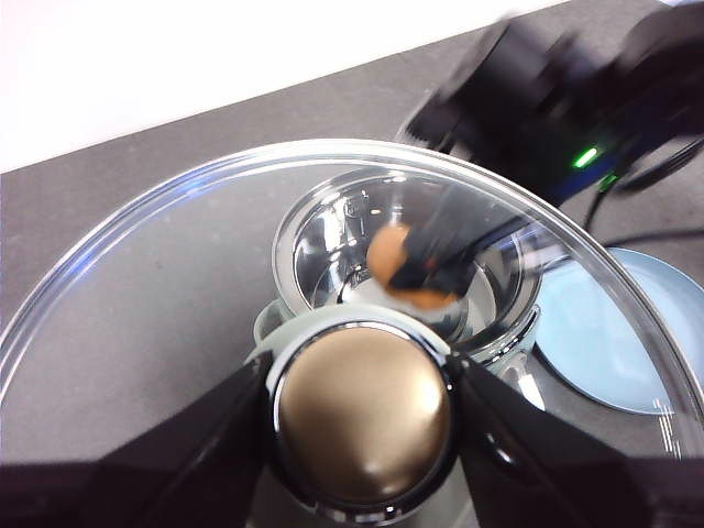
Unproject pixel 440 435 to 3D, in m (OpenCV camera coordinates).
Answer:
(0.016, 0.035, 0.102)

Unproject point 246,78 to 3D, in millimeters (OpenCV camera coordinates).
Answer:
(-192, -315, 849)

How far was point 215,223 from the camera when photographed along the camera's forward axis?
2.209 ft

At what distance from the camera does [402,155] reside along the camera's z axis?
212mm

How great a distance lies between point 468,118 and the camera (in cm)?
29.7

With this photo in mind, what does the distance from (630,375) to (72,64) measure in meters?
0.810

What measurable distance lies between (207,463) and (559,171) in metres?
0.266

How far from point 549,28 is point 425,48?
0.247 meters

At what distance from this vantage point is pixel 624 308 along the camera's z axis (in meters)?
0.176

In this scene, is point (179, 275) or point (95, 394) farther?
point (179, 275)

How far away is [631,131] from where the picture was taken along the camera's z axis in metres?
0.272

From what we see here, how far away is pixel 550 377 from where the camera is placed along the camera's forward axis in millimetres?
505

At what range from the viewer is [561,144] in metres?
0.285

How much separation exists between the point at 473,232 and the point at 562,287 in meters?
0.326

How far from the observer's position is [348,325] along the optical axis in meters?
0.113

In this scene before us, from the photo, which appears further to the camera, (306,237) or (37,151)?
(37,151)

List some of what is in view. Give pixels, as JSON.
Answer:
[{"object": "steamer", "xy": [331, 235]}, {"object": "potato", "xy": [391, 254]}, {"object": "glass lid", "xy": [165, 286]}]

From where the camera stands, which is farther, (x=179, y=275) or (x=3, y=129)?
(x=3, y=129)
